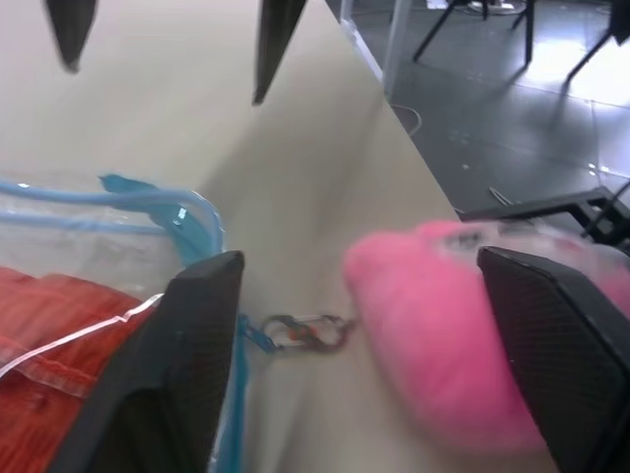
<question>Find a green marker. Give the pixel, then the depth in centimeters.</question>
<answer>not in view</answer>
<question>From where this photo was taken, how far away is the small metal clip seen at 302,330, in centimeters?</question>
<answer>14.5</answer>
